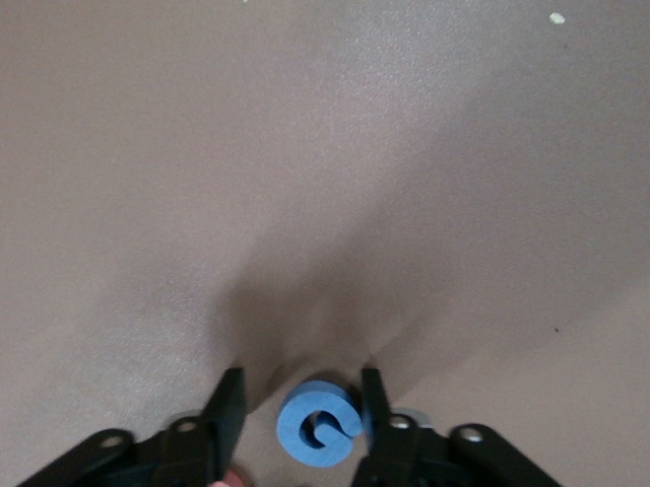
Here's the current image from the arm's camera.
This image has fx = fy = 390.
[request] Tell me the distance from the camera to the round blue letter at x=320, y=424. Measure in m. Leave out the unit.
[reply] 0.150
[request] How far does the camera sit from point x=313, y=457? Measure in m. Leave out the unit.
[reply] 0.151
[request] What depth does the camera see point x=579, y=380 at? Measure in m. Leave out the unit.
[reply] 0.152
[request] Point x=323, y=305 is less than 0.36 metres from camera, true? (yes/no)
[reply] yes
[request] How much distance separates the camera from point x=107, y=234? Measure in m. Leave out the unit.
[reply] 0.148
